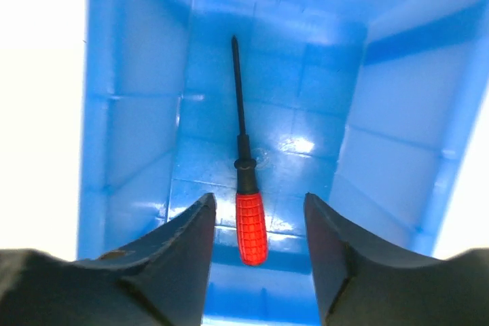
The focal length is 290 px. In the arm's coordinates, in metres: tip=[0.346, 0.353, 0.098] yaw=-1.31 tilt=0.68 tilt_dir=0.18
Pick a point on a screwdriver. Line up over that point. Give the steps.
Screwdriver: at (250, 216)
Spot straight below the gripper: (256, 170)
Offset right in the image ≈ -0.005 m
Offset up in the image ≈ -0.035 m
Image right, in the arm's axes = (cos(yaw), sin(yaw)) = (cos(-1.31), sin(-1.31)) = (0.258, -0.966)
Image up, in the arm's axes = (-sin(yaw), cos(yaw)) = (0.966, 0.258)
Move = offset right · image right + offset up · image up = -0.005 · (0.258, -0.966) + (-0.035) · (0.966, 0.258) = (-0.035, -0.004) m
Target = tip + move = (0.346, 0.353) + (-0.035, -0.004) = (0.311, 0.349) m
Distance to move = √((-0.035)² + (-0.004)²) = 0.035 m
Already lined up (within 0.02 m)? 0.035 ≥ 0.02, so no
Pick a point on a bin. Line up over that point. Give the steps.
Bin: at (366, 70)
Spot straight below the gripper: (256, 170)
Offset right in the image ≈ 0.078 m
Offset up in the image ≈ 0.071 m
Image right, in the arm's axes = (cos(yaw), sin(yaw)) = (cos(-1.31), sin(-1.31)) = (0.258, -0.966)
Image up, in the arm's axes = (-sin(yaw), cos(yaw)) = (0.966, 0.258)
Move = offset right · image right + offset up · image up = 0.078 · (0.258, -0.966) + 0.071 · (0.966, 0.258) = (0.089, -0.057) m
Target = tip + move = (0.346, 0.353) + (0.089, -0.057) = (0.435, 0.296) m
Distance to move = √(0.089² + (-0.057)²) = 0.106 m
Already lined up (within 0.02 m)? 0.106 ≥ 0.02, so no
